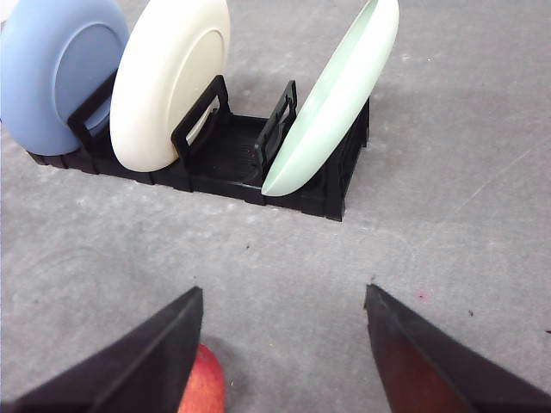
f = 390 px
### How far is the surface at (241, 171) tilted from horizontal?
1 deg.

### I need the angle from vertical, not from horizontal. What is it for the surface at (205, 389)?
31 deg.

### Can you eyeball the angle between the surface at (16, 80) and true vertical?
1 deg.

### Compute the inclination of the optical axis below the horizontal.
50 deg.

